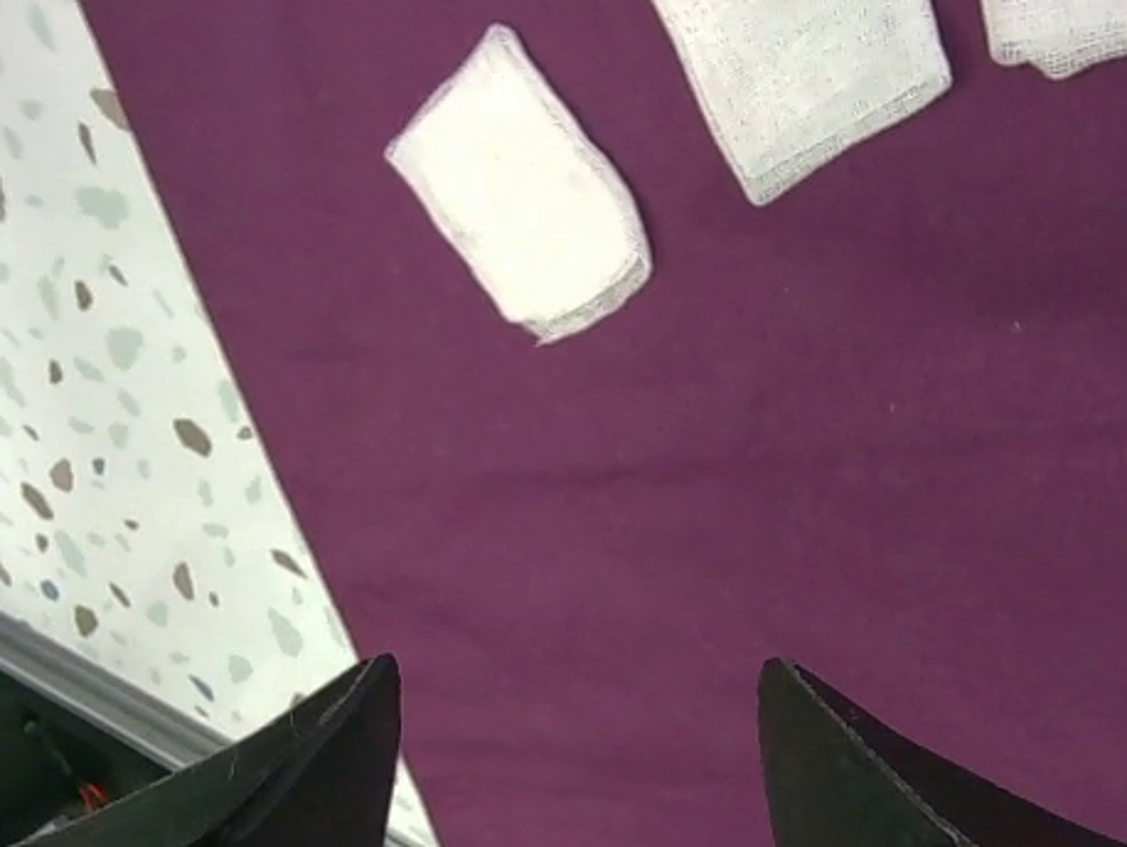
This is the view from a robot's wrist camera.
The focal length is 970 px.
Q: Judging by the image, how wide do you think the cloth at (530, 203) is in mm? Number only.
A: 69
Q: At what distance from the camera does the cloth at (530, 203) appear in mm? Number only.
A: 244
